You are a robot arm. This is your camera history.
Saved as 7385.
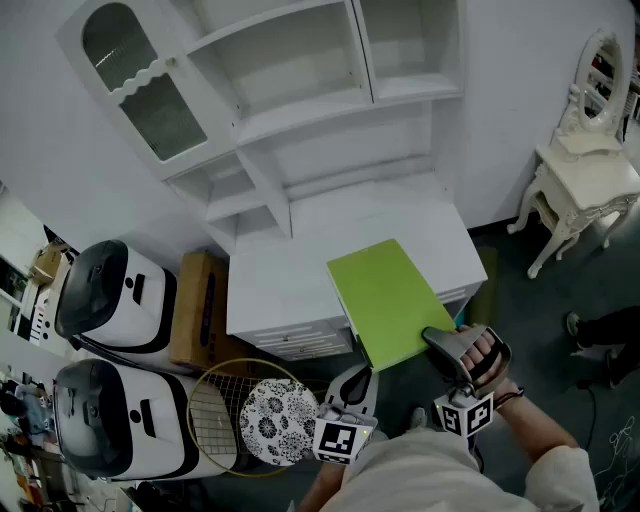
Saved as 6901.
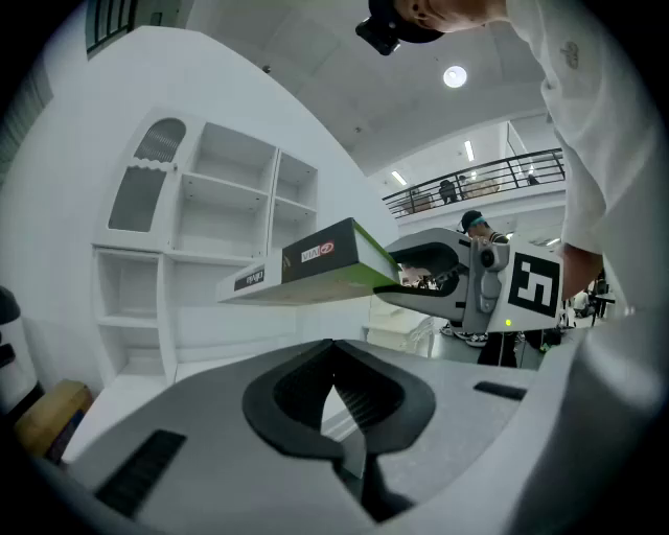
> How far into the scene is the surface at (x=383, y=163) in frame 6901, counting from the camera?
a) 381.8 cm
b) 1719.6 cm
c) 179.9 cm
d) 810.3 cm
a
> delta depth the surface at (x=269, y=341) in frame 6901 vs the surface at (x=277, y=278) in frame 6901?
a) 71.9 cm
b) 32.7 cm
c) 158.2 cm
a
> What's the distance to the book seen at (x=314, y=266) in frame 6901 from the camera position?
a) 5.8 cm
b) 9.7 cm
b
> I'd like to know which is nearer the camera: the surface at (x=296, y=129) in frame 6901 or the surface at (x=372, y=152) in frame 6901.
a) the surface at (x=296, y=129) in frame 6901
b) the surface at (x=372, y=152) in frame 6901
a
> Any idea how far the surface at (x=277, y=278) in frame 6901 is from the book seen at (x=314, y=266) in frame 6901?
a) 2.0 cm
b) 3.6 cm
b
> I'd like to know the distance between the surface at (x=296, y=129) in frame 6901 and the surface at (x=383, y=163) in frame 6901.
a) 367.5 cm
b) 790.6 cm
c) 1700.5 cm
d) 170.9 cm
a
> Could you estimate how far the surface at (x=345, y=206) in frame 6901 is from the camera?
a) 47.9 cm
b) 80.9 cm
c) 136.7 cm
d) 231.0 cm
c
